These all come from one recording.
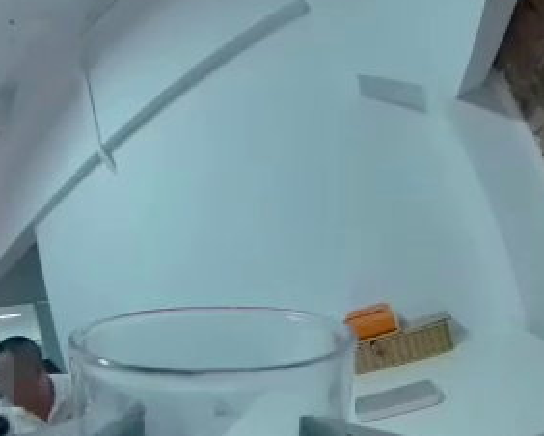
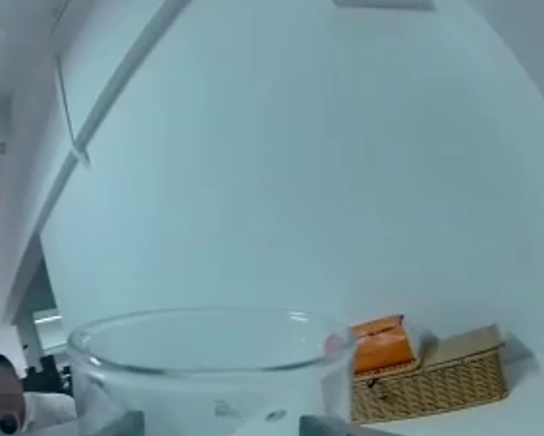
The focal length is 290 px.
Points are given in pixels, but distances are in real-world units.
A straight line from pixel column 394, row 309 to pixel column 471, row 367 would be twenty centimetres long.
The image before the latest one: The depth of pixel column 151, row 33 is one hundred twenty-nine centimetres.
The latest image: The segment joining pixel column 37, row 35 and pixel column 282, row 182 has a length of two hundred two centimetres.
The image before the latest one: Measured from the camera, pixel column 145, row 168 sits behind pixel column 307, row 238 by twenty-nine centimetres.
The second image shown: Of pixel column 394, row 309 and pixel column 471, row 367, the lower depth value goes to pixel column 471, row 367.
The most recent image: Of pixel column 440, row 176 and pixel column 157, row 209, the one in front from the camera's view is pixel column 440, row 176.
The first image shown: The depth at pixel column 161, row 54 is one hundred twenty-five centimetres.
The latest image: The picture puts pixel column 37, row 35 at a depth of one hundred forty-two centimetres.
